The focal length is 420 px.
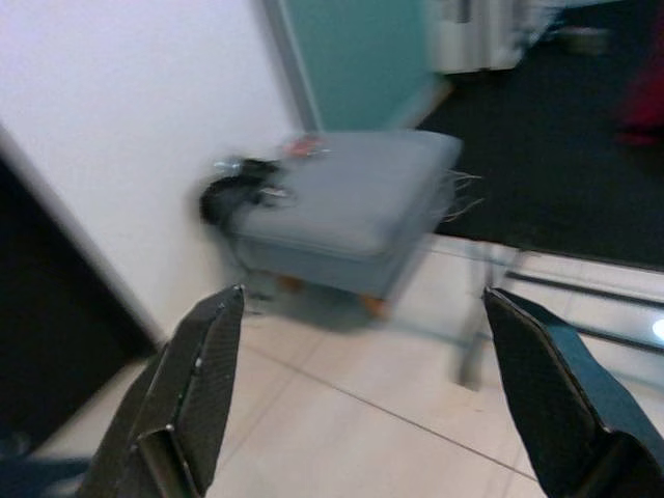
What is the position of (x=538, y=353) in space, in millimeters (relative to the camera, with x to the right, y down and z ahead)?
(42, 23, 84)

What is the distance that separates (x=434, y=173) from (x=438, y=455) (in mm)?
623

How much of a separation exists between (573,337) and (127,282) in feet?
3.641

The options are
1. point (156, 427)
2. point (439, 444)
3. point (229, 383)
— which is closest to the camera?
point (156, 427)

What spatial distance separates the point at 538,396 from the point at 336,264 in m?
0.923

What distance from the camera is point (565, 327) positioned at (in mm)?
89

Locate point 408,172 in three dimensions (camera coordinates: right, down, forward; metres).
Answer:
(0.181, -0.164, 0.986)

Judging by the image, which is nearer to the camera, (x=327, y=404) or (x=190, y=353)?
(x=190, y=353)

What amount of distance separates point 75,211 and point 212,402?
1016mm

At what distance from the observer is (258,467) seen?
0.903m

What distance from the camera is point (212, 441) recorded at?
81mm

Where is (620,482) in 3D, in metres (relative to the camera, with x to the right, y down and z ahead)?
(0.048, 0.040, 0.069)

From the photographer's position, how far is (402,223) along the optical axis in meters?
0.914

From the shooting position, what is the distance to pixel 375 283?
99.6 cm

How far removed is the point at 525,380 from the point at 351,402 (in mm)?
934

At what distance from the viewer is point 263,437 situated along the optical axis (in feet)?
3.130

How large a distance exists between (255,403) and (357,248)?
1.552 ft

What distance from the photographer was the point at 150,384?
2.94 inches

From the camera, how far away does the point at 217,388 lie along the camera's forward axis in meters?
0.086

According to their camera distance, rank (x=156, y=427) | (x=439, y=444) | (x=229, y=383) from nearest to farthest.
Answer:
(x=156, y=427), (x=229, y=383), (x=439, y=444)

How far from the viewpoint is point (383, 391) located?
955 mm

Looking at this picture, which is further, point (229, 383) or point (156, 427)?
point (229, 383)

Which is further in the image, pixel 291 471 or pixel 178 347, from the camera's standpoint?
pixel 291 471
